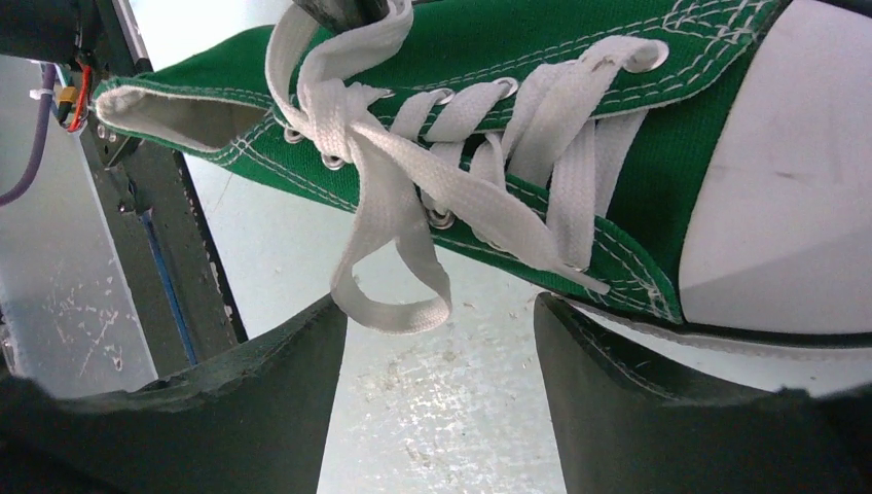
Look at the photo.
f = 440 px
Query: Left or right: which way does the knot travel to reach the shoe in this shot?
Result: Right
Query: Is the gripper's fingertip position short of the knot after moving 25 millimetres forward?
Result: No
